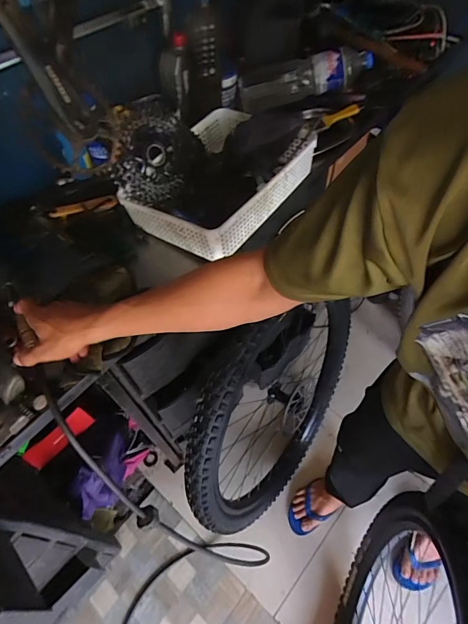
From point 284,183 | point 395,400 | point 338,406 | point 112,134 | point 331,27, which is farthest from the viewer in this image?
point 338,406

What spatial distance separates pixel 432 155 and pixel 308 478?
48.27 inches

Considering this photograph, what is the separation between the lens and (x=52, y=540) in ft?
2.75

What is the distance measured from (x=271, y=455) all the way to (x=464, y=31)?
1304 mm

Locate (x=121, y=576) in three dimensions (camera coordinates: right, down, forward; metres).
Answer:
(-0.340, 0.788, 1.158)

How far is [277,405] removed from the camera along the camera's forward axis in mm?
1089

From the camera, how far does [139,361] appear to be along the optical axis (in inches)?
26.79

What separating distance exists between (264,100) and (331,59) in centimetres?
17.3

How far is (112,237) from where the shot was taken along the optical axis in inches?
29.15

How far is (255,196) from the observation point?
632 mm

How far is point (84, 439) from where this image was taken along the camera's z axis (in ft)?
3.58

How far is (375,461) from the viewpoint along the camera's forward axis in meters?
0.75

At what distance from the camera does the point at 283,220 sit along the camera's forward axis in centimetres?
85.7

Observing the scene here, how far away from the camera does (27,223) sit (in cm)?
73.9

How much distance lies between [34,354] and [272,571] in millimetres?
1025

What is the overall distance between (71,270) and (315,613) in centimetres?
114.1

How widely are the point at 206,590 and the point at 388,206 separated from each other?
4.117ft

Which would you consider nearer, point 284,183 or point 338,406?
point 284,183

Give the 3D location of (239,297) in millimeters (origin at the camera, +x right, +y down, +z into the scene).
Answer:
(6, -17, 443)

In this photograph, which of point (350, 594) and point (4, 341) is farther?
point (350, 594)

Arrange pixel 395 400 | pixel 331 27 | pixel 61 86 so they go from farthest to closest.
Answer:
pixel 331 27, pixel 395 400, pixel 61 86

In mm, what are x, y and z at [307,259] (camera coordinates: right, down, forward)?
(65, -48, 340)

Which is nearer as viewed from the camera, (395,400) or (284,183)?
(395,400)
